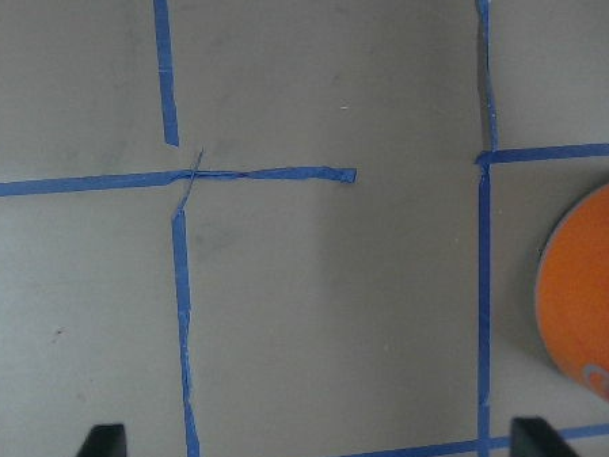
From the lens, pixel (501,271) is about 51.3 centimetres away.
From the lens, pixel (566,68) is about 49.3 centimetres away.
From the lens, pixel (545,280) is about 49.4 centimetres away.
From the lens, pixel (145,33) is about 43.3 centimetres away.
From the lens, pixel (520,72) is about 48.7 centimetres away.
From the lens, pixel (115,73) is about 43.4 centimetres away.
